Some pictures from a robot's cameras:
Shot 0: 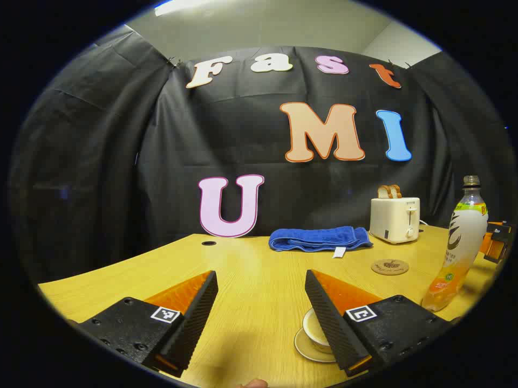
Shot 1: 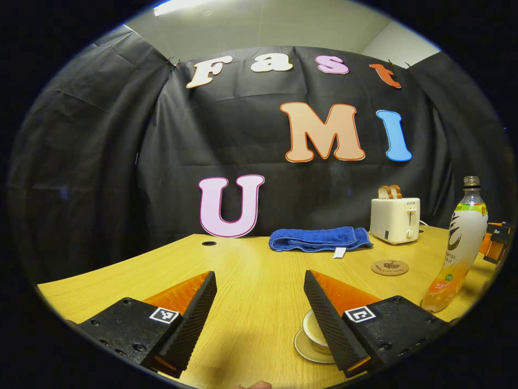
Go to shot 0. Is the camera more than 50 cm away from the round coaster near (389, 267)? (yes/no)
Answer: no
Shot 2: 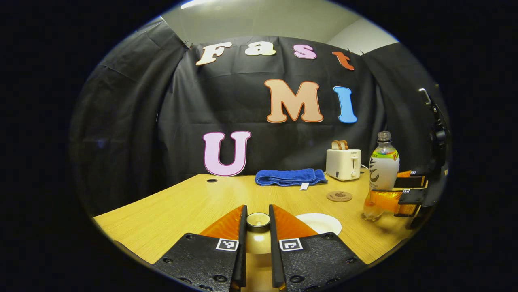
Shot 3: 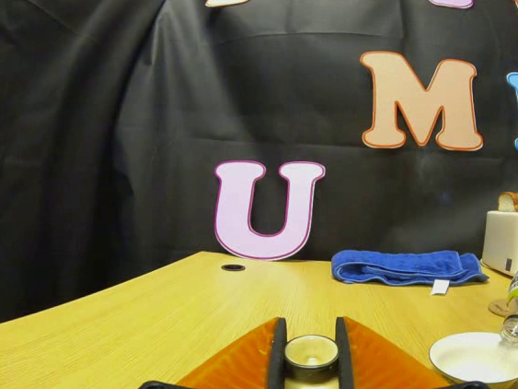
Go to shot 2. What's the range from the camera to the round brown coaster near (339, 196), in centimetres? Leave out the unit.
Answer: 33.8
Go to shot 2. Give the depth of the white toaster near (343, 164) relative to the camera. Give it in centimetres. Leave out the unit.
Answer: 49.9
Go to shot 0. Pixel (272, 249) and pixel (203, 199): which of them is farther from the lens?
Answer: pixel (203, 199)
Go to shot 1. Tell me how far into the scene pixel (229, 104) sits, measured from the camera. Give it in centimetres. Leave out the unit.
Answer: 74.3
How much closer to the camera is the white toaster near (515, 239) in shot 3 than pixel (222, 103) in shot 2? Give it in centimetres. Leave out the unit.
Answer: 30.4
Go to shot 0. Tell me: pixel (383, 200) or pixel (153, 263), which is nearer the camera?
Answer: pixel (153, 263)
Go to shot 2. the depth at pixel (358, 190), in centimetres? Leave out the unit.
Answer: 35.4
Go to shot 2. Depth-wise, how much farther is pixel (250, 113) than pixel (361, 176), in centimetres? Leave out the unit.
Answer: 23.8
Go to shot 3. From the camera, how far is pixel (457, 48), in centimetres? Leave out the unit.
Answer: 66.0
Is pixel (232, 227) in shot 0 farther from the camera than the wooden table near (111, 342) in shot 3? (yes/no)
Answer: yes
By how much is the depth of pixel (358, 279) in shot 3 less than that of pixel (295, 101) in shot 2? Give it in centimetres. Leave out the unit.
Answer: 18.9
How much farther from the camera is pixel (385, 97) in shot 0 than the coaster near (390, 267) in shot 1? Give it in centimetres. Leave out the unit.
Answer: 34.1
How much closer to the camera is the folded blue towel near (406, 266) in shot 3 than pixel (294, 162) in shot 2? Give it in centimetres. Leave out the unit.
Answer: 18.1
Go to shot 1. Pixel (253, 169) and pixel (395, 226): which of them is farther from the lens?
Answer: pixel (253, 169)
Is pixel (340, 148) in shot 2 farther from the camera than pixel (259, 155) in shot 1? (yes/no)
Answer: no
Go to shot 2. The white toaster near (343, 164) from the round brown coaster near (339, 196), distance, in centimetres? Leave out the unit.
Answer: 22.7
